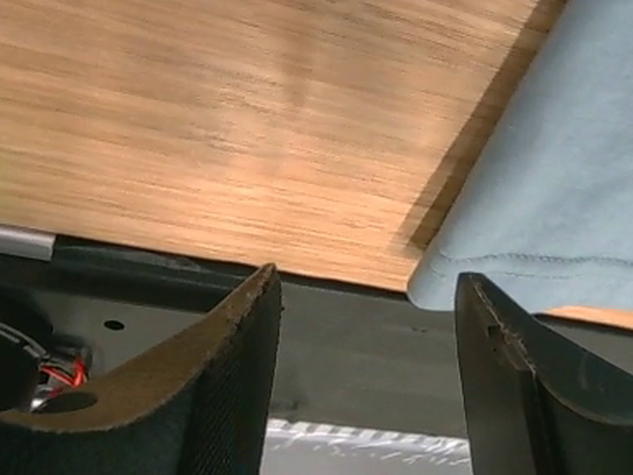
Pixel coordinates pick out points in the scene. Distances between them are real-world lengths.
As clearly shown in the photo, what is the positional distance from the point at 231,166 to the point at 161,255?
0.047 metres

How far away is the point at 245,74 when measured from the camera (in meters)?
0.143

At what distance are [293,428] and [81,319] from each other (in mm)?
121

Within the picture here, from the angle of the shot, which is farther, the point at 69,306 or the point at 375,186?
the point at 69,306

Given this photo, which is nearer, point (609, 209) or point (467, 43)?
point (467, 43)

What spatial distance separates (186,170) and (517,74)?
0.085 m

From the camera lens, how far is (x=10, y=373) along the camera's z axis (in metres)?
0.198

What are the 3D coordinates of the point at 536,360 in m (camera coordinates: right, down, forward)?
(0.031, 0.017, 0.089)

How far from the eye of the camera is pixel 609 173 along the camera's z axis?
0.163 metres

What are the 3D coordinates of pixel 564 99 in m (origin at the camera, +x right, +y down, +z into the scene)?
(0.057, -0.032, 0.141)

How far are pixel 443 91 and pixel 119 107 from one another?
7.4 centimetres

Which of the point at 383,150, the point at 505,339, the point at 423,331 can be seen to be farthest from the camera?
the point at 423,331

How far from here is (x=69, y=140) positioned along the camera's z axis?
0.527ft

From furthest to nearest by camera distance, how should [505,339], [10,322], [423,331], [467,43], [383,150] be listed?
[423,331] > [10,322] > [383,150] > [467,43] > [505,339]

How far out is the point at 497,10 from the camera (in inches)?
5.00

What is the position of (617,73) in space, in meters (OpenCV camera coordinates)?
(0.067, -0.037, 0.136)

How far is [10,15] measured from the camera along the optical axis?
0.434 feet

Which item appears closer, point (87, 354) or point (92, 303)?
point (92, 303)

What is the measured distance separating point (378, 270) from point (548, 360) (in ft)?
0.379

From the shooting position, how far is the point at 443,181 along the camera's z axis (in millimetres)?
170

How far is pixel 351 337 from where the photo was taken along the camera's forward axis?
0.235 m

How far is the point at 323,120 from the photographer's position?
153 mm

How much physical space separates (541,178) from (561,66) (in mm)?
38
